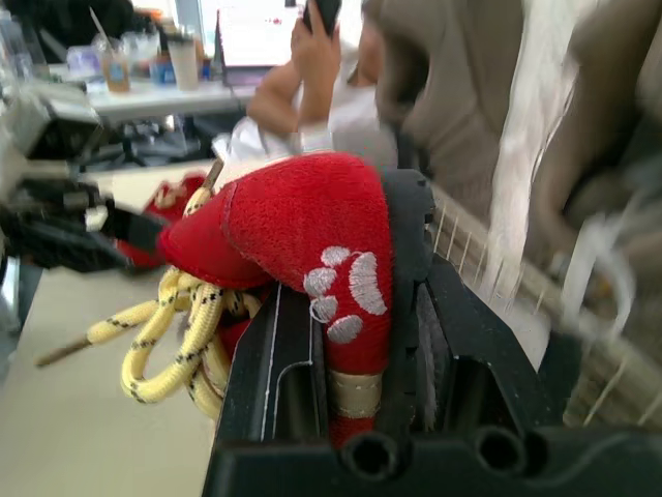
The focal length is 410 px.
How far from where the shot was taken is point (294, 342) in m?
0.065

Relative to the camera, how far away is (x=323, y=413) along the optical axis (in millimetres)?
64

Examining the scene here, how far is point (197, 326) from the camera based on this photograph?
89 millimetres

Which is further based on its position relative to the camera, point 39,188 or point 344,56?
point 344,56

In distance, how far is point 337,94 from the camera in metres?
0.970

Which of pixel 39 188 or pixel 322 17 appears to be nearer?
pixel 39 188

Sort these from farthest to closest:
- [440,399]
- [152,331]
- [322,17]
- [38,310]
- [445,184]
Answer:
[322,17], [38,310], [445,184], [152,331], [440,399]

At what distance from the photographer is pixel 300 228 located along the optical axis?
0.069 metres

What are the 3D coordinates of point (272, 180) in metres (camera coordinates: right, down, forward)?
(-0.011, -0.012, 0.073)

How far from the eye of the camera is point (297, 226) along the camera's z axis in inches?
2.71

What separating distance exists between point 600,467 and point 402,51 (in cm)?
23.6

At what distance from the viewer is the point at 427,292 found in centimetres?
7.4

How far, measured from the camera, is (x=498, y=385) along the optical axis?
0.059 m

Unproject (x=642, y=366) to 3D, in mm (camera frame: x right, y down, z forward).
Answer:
(96, 36, 122)

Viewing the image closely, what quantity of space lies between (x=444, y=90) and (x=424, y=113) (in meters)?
0.015

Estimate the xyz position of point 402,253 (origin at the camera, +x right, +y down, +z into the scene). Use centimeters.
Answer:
(1.4, 0.1, 7.8)

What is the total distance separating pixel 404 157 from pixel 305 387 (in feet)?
0.634

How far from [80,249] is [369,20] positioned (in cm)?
20.5

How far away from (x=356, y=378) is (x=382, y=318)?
1.2cm

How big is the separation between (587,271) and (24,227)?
275 millimetres

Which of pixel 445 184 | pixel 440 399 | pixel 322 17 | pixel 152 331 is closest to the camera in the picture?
pixel 440 399

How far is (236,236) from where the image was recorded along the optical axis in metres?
0.073

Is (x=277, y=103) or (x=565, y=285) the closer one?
(x=565, y=285)
